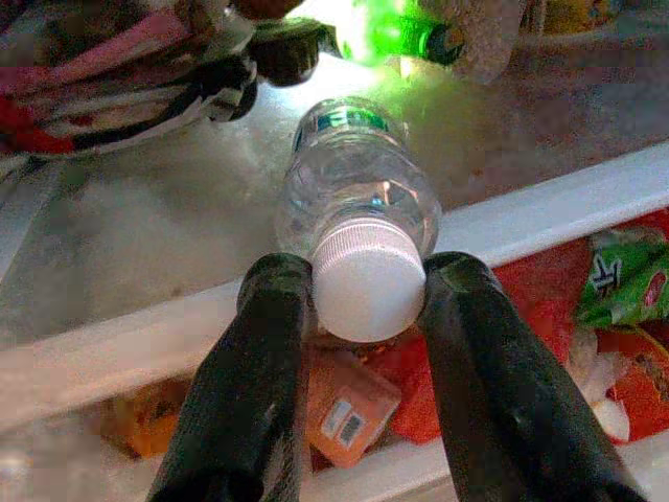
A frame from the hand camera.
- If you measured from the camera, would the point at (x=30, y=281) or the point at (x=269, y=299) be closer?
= point at (x=269, y=299)
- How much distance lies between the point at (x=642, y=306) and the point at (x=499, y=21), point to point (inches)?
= 8.9
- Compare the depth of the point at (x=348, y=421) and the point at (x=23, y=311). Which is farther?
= point at (x=348, y=421)
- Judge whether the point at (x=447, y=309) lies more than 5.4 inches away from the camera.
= no
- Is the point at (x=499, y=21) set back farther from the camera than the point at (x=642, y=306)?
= yes
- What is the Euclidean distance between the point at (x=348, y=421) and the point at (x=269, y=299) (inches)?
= 8.8
